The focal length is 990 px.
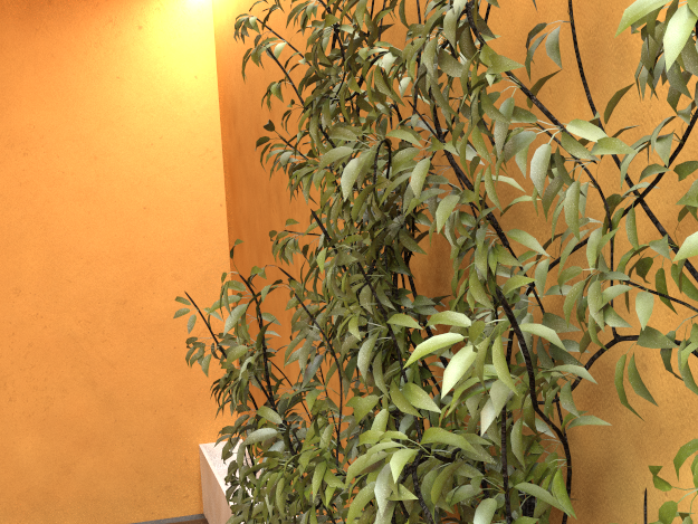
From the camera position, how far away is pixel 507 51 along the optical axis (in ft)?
6.42

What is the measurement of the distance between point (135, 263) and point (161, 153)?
2.06 feet

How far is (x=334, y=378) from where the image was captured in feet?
11.5

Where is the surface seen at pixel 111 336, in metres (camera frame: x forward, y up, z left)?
(5.46, -0.42, 1.32)

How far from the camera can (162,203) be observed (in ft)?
18.0

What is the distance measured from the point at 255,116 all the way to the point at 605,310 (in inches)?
136

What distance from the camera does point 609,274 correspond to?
1270 millimetres

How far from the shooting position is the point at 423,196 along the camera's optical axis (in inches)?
62.9

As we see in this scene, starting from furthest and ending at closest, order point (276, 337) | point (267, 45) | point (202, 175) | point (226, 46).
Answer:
point (202, 175) → point (226, 46) → point (276, 337) → point (267, 45)

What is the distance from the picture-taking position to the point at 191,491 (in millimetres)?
5637

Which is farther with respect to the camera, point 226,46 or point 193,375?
point 193,375

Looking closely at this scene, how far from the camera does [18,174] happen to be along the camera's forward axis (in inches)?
207

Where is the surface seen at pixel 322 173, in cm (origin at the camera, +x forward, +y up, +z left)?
(226, 20, 6)

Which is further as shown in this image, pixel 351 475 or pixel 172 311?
pixel 172 311

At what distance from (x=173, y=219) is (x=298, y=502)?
12.7 ft

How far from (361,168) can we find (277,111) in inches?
99.7

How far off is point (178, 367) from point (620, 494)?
4.13m

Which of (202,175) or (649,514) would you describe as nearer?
(649,514)

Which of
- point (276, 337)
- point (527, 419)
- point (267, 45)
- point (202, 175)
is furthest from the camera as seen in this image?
point (202, 175)

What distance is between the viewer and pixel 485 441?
130 centimetres

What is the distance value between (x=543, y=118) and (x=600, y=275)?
2.06 ft

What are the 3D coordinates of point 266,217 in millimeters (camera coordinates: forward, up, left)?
(4468, 203, 375)

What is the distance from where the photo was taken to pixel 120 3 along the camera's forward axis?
211 inches
